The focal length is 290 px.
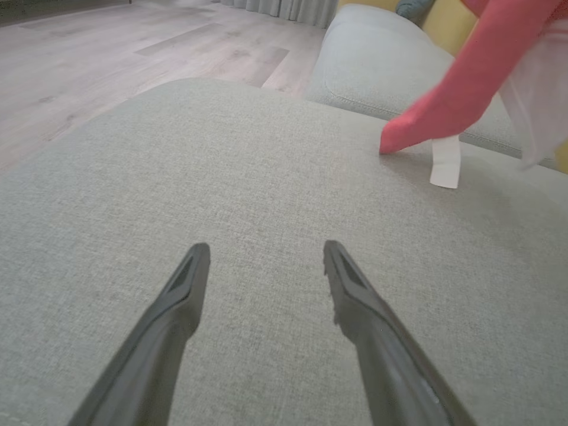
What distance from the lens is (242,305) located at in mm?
171

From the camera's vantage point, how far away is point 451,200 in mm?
284

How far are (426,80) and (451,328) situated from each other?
0.694m

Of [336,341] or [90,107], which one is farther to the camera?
[90,107]

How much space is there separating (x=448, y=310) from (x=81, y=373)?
22.0 centimetres

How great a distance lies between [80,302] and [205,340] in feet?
0.249

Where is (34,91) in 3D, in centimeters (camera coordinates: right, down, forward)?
(-94.4, -46.4, 102.4)

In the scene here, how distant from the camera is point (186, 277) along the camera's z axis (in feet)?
0.276

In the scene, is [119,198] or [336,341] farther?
[119,198]

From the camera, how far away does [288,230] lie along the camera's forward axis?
21.7cm

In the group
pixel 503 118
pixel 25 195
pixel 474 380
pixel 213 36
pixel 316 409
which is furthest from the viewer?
pixel 213 36

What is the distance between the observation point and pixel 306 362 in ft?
0.515

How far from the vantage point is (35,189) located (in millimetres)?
210

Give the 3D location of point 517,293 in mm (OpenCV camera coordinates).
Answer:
(171, 59, 215)

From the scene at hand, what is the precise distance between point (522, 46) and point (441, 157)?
10.9 centimetres

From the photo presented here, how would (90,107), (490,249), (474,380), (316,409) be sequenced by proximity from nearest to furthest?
(316,409)
(474,380)
(490,249)
(90,107)

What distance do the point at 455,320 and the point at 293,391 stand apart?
0.117 metres

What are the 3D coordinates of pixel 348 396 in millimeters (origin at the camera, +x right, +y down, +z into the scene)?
(34, 98, 151)

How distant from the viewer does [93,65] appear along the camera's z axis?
1307mm

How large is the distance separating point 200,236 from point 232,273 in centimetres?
3.7

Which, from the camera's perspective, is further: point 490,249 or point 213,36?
point 213,36

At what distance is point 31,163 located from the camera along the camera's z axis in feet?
0.790

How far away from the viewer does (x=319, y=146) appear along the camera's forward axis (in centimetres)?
31.7
